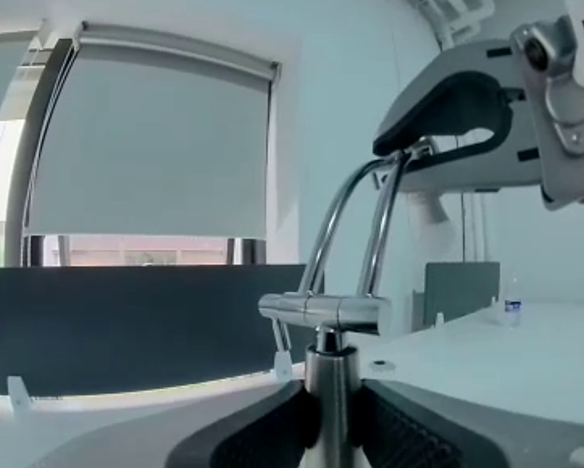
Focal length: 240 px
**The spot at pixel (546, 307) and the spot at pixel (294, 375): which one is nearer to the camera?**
The spot at pixel (294, 375)

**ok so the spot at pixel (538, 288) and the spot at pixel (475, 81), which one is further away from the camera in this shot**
The spot at pixel (538, 288)

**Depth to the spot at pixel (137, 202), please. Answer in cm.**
Roughly 67 centimeters

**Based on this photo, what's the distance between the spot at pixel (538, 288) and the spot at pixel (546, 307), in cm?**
Roughly 16 centimeters

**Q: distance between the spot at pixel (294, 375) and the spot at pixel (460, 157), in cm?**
Roughly 56 centimeters

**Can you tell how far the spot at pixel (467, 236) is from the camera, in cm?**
Roughly 117 centimeters

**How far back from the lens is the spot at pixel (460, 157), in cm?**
Roughly 12 centimeters

